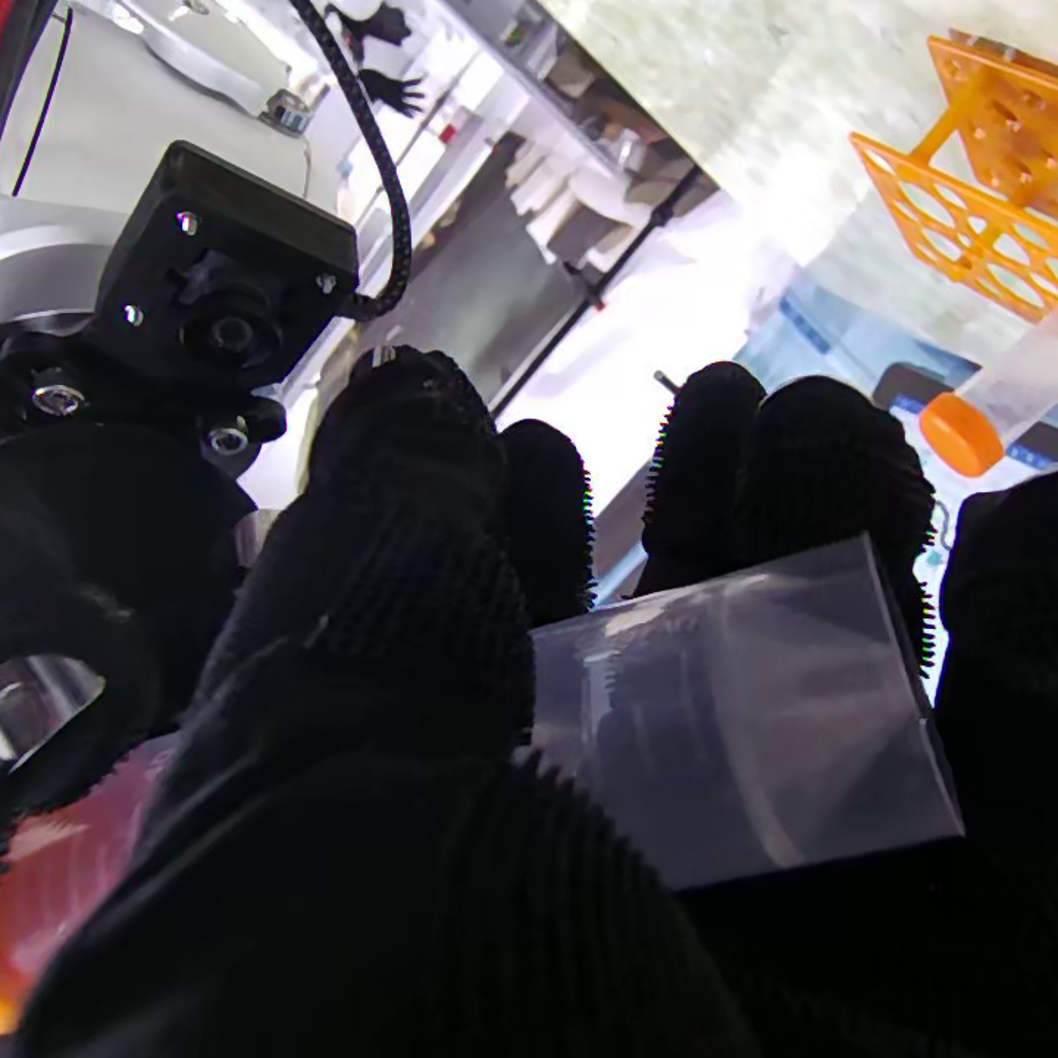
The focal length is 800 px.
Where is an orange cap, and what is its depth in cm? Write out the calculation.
Position in the image: (957, 428)
Endpoints: (929, 403), (992, 466)
Size in the image = √((992 − 929)² + (466 − 403)²) = 89 px
Real size ≈ 3.4 cm
Distance = focal length × real size ÷ size in the image = 800 × 3.4 ÷ 89 = 30.6 cm
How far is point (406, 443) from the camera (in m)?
0.09
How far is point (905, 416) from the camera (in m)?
0.90
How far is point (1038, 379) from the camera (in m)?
0.31
